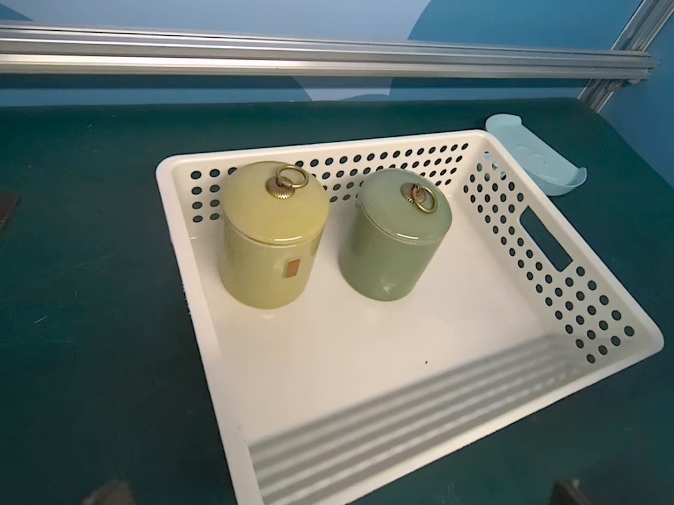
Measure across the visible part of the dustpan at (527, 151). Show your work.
Real size ≈ 14.5 cm
Edge pixels: (486, 119), (574, 188)
Size in the image = √((574 - 486)² + (188 - 119)²) = 112 px
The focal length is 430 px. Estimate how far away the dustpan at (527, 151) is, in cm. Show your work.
Depth = focal length × real size / size in the image = 430 × 14.5 / 112 = 55.7 cm
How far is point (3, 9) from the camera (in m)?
0.39
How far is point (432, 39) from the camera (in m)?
0.58
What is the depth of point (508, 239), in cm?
44.3
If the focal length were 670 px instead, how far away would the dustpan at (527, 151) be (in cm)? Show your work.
Depth = focal length × real size / size in the image = 670 × 14.5 / 112 = 86.7 cm
